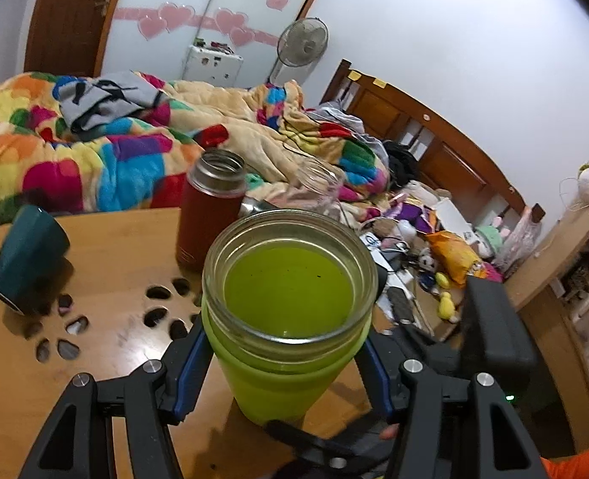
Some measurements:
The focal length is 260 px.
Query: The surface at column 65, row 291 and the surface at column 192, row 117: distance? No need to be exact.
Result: ~64 cm
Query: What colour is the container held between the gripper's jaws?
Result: Lime green
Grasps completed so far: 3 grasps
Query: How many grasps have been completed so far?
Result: 3 grasps
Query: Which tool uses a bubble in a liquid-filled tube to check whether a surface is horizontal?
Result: A spirit level
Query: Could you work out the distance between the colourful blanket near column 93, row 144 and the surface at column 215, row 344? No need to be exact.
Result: ~55 cm
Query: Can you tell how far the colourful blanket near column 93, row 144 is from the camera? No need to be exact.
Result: ~39 cm
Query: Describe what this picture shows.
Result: A black robotic gripper holds a green jar-like container over a wooden table, with a messy bed covered in bright bedding behind it.
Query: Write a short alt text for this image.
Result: A black gripper grasping a green container above a table in a cluttered bedroom.
